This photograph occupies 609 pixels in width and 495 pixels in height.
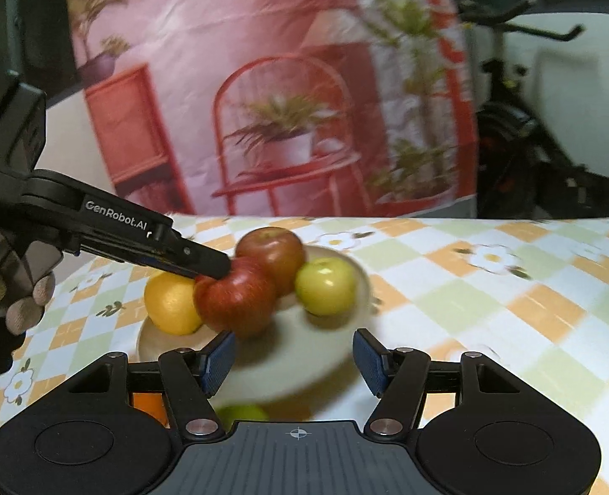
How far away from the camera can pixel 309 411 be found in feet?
0.559

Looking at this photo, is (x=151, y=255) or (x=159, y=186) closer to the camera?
(x=151, y=255)

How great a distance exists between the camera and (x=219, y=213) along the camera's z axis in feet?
2.946

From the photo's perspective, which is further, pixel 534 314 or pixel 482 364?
pixel 534 314

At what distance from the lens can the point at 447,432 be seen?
4.9 cm

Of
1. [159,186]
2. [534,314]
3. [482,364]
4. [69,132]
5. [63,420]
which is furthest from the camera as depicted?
[69,132]

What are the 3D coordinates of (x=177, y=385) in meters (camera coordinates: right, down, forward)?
(-0.033, 0.035, 0.070)

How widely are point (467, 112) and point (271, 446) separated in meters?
1.221

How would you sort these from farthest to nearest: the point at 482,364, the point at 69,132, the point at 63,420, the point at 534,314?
the point at 69,132 > the point at 534,314 > the point at 482,364 > the point at 63,420

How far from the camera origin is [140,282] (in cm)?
37.9

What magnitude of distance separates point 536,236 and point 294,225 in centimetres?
31.9

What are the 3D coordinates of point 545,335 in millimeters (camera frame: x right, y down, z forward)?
(172, 59, 167)

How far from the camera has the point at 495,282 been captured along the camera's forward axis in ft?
0.763

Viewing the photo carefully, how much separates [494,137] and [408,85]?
408 millimetres

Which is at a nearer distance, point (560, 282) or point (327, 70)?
point (560, 282)

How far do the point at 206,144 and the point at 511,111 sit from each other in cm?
104.1

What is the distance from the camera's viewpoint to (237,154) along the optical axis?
84.4 centimetres

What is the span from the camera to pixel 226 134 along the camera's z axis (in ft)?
2.668

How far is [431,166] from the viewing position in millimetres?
1020

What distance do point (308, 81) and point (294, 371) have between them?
2.730 feet

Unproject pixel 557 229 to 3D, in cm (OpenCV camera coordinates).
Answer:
(30.2, -2.6, 28.3)

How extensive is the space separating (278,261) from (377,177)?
81.7cm

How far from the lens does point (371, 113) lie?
35.35 inches
